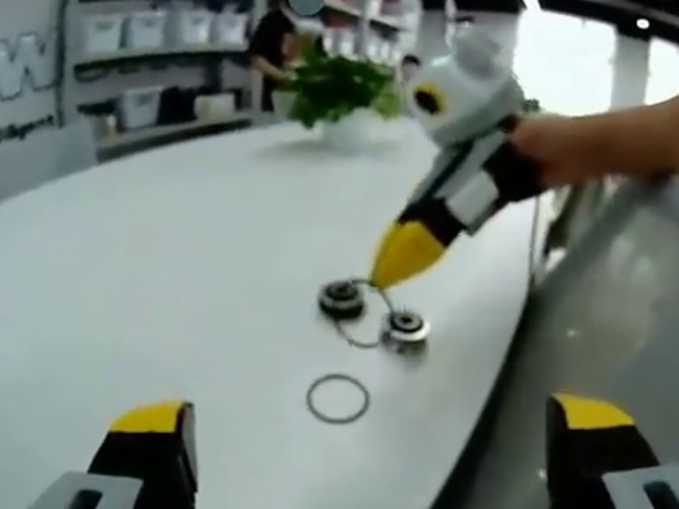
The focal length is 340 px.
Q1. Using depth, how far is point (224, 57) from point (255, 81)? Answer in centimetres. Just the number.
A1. 62.0

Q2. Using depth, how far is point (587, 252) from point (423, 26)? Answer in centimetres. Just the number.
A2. 555.0

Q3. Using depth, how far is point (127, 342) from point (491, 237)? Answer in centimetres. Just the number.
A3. 48.5

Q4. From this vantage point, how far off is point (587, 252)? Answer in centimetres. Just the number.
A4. 30.3

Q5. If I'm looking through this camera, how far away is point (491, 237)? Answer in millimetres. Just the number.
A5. 478

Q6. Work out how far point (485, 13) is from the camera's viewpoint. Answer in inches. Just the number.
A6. 158.6

